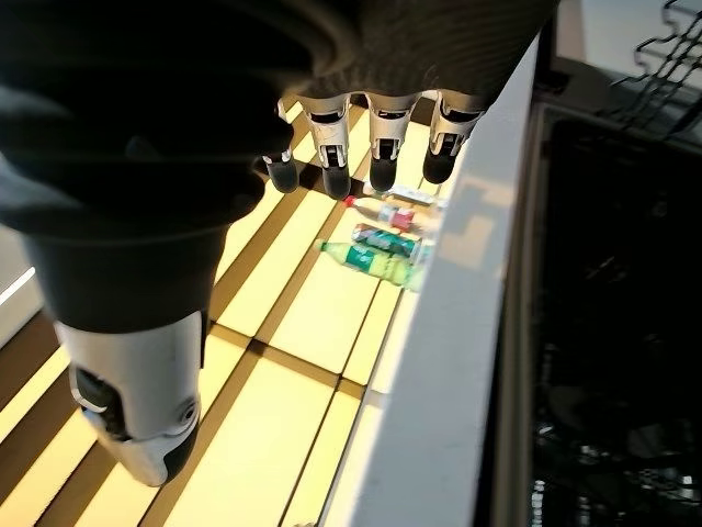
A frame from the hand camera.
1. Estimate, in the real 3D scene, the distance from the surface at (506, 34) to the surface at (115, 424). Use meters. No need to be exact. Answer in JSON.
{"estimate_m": 0.12}
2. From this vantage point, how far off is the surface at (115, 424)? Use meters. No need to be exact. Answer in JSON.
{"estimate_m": 0.08}
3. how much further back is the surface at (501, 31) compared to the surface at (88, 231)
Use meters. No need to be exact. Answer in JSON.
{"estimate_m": 0.02}
